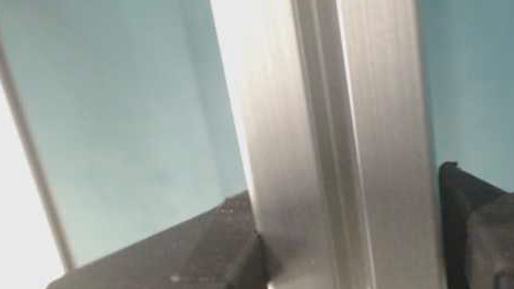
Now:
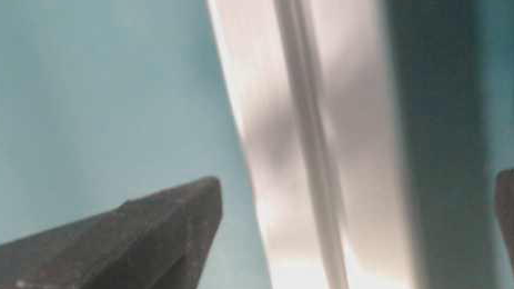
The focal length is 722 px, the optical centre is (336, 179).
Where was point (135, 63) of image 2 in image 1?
out of view
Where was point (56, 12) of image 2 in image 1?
out of view
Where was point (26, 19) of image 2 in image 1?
out of view
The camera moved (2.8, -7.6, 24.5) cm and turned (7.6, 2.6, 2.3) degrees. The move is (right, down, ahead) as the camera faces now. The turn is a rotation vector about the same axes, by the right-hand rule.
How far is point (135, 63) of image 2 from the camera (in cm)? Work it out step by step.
Match in image 1: out of view, so can't triangulate
Depth by eye ~ 20.0 cm
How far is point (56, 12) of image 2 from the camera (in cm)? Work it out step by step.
Match in image 1: out of view, so can't triangulate
Depth by eye ~ 19.6 cm
